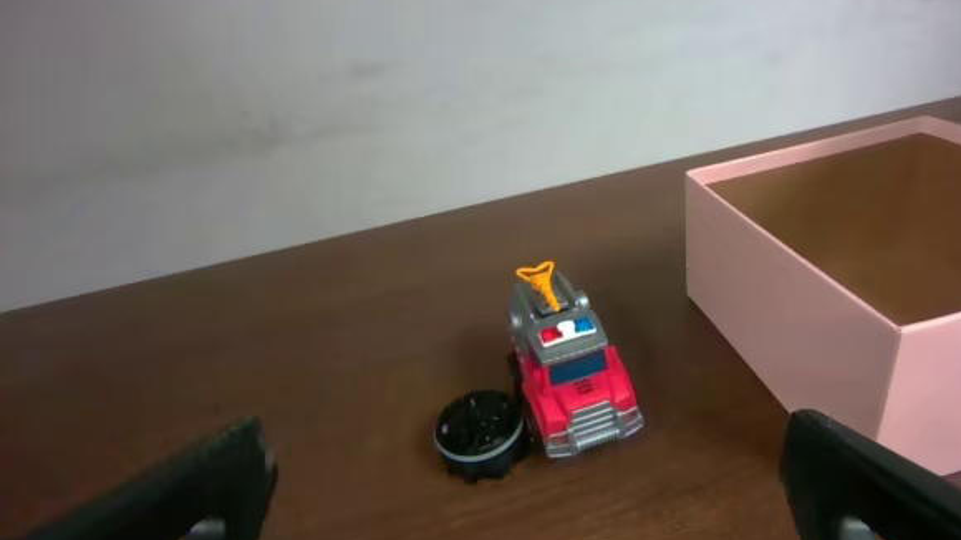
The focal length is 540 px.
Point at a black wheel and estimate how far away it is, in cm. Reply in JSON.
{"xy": [481, 431], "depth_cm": 30.4}
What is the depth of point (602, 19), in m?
0.569
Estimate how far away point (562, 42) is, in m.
0.572
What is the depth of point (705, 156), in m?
0.650
